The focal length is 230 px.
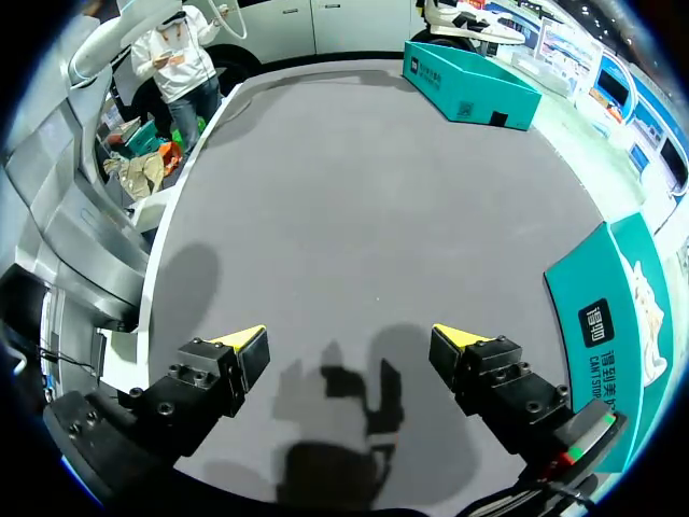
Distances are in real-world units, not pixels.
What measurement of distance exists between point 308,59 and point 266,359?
2731 mm

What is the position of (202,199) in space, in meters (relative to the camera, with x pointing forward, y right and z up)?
(0.359, -0.275, 0.090)

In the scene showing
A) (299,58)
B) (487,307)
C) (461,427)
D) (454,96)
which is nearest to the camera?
(461,427)

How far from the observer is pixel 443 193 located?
332 millimetres

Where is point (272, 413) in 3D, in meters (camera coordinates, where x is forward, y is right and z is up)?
(0.193, -0.084, -0.182)

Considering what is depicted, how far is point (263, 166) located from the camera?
38.6 centimetres

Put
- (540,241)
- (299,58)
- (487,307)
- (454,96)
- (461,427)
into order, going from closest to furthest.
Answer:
1. (461,427)
2. (487,307)
3. (540,241)
4. (454,96)
5. (299,58)

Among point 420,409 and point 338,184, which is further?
point 338,184

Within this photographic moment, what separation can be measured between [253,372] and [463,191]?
369 millimetres

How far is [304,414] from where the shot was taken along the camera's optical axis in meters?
0.193

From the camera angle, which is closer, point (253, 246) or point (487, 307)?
point (487, 307)

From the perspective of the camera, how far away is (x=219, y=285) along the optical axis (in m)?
0.273

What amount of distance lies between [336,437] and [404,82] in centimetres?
86.3

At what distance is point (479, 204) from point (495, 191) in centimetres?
5.9

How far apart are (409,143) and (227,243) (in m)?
0.367

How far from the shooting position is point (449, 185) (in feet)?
1.116

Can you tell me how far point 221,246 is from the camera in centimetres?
30.5

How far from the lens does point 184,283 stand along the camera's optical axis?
0.275 metres

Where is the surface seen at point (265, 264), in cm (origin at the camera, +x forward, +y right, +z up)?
(28.6, -11.0, -2.2)

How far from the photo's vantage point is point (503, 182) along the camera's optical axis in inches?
13.56

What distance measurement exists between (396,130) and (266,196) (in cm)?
29.2

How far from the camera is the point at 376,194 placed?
1.098 feet

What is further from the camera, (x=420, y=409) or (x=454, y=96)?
(x=454, y=96)
